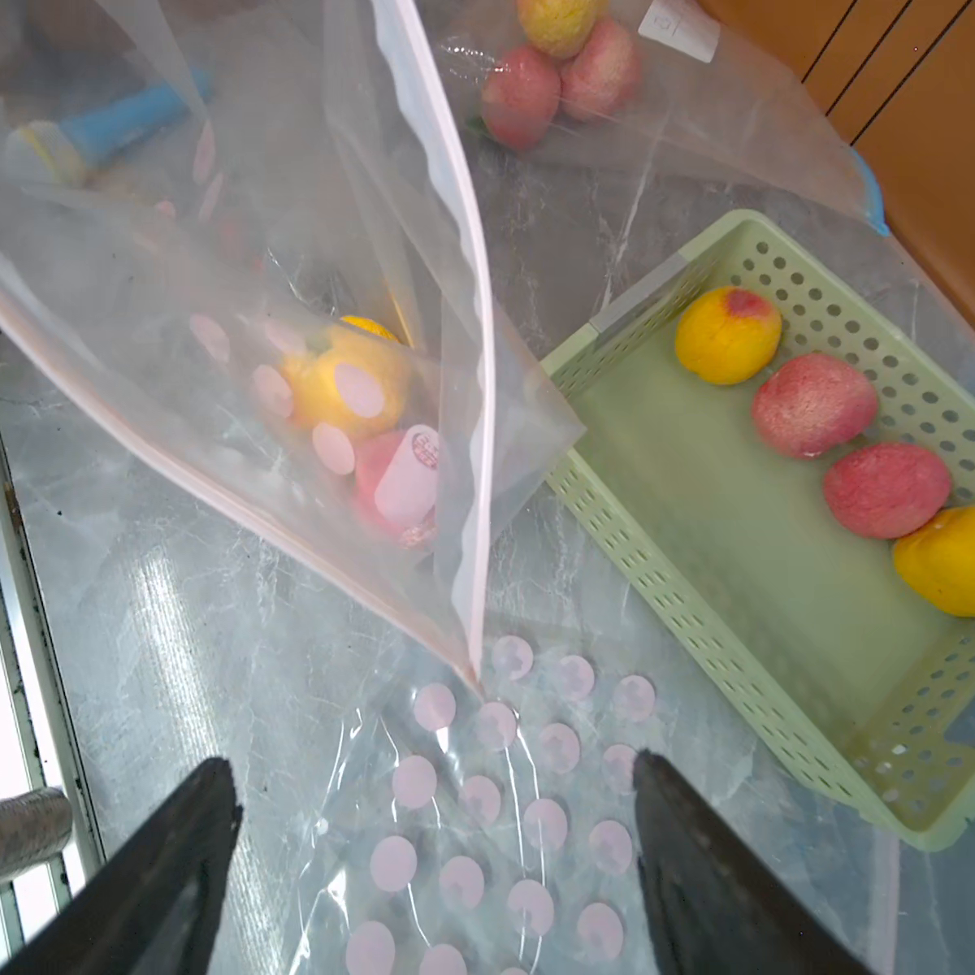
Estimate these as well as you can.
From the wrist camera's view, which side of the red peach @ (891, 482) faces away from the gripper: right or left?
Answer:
right
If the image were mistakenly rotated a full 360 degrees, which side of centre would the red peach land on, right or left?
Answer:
right
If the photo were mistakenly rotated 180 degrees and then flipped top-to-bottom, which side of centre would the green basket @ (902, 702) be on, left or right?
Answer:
left
